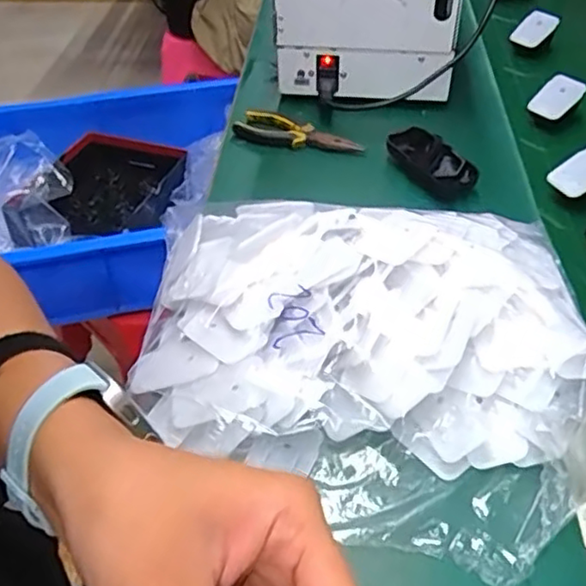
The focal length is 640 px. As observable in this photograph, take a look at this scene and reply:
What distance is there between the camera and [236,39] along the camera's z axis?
1.400 meters

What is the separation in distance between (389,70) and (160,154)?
0.454m

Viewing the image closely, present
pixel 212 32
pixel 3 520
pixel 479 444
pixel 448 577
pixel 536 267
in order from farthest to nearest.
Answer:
pixel 212 32 > pixel 536 267 > pixel 479 444 > pixel 448 577 > pixel 3 520

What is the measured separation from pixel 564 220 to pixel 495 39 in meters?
0.397

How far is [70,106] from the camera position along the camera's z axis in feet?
3.453

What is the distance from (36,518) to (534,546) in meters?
0.299

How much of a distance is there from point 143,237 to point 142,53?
2.061 meters

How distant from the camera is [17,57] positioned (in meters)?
2.595

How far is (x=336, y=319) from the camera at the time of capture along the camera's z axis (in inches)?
18.45

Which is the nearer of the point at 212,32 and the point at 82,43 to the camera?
the point at 212,32

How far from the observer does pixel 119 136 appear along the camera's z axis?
1.057 m

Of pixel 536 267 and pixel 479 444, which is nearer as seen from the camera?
pixel 479 444

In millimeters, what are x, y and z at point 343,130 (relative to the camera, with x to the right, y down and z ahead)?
(59, -193, 742)

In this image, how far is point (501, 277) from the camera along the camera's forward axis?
49.0 cm

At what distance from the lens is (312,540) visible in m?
0.222

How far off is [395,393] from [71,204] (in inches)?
28.52

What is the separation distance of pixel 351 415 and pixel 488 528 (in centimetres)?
11.6

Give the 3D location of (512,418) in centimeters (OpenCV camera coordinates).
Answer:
(15.7, 8.9, 45.9)

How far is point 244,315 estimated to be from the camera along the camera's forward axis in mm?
490

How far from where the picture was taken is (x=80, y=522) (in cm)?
22.3

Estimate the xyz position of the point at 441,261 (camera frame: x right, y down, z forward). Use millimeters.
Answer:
(117, -25, 501)

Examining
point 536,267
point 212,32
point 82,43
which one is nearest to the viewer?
point 536,267

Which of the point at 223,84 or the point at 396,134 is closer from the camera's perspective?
the point at 396,134
